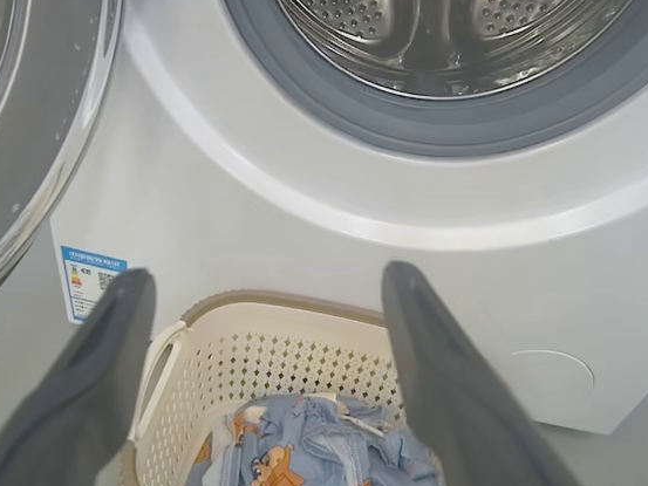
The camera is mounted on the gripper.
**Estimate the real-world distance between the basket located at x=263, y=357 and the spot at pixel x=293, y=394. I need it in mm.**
54mm.

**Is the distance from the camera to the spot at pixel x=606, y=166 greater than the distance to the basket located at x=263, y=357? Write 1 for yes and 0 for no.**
0

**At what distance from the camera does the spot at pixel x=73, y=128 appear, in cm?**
23.0cm.

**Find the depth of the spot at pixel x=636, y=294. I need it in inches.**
19.0in.

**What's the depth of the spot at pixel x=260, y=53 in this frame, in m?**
0.389m.

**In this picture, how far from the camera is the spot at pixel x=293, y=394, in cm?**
57.7cm.

